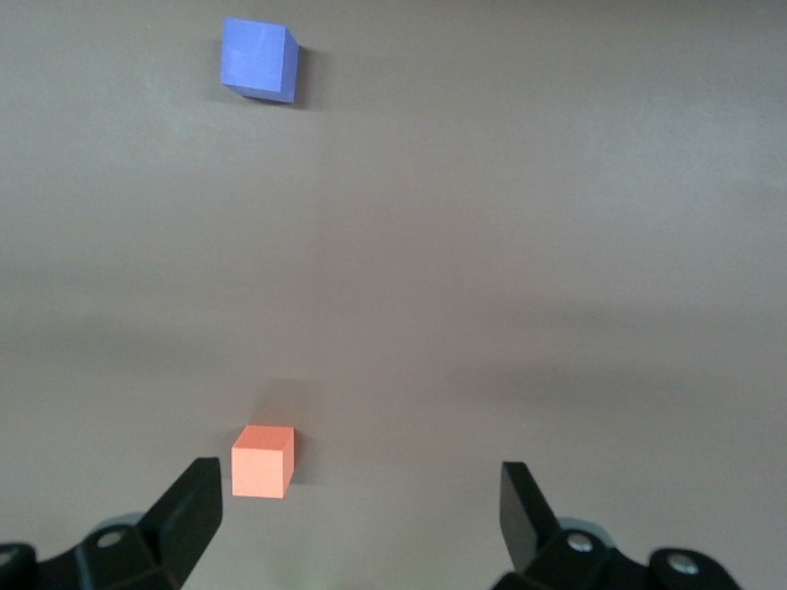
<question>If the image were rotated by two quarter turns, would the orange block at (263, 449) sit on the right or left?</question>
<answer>Right</answer>
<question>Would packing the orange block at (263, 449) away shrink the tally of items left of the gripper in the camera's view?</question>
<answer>Yes</answer>
